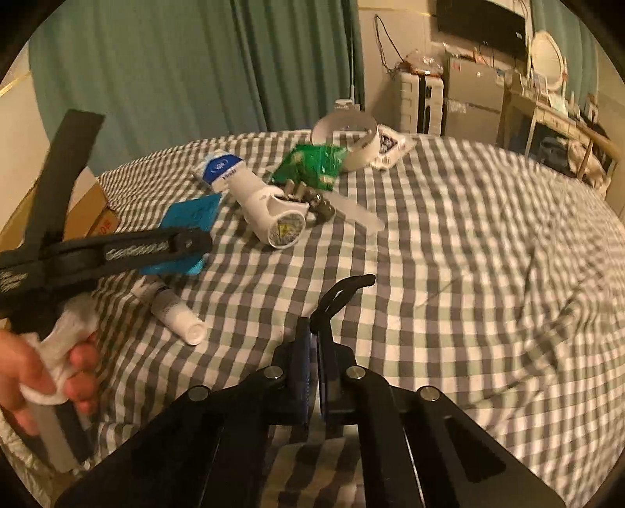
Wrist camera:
What's the depth of the spot at pixel (472,405) in this frame (centimeters)? Roughly is fine. Answer in JSON. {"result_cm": 10}
Point to a small packet, then give the depth in centimeters. Answer in JSON. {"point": [393, 147], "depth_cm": 26}
